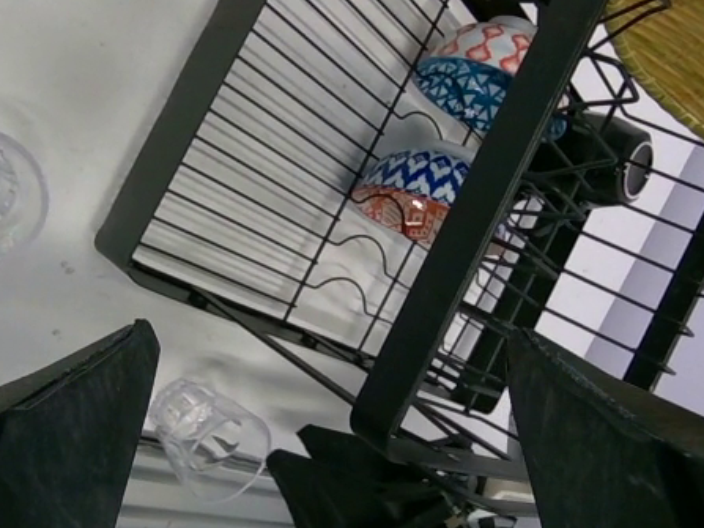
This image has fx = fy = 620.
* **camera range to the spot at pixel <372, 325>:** 52.7 centimetres.
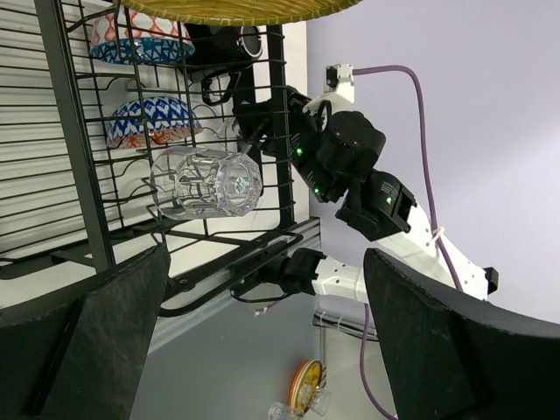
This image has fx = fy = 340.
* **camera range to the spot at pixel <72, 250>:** 38.0 centimetres.
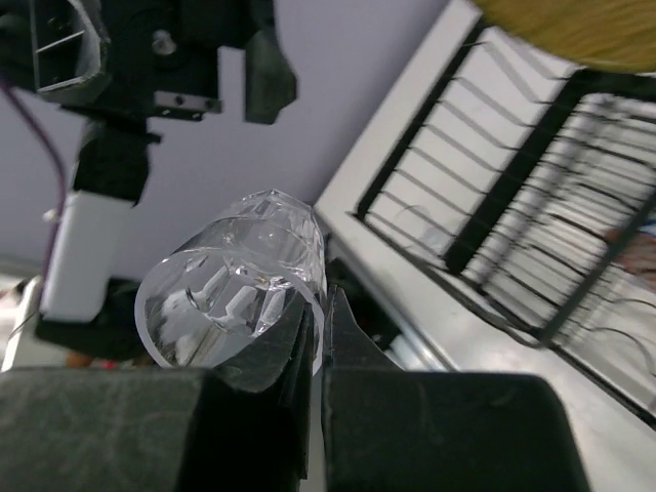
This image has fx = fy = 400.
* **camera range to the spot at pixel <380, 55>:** 78.8 centimetres.
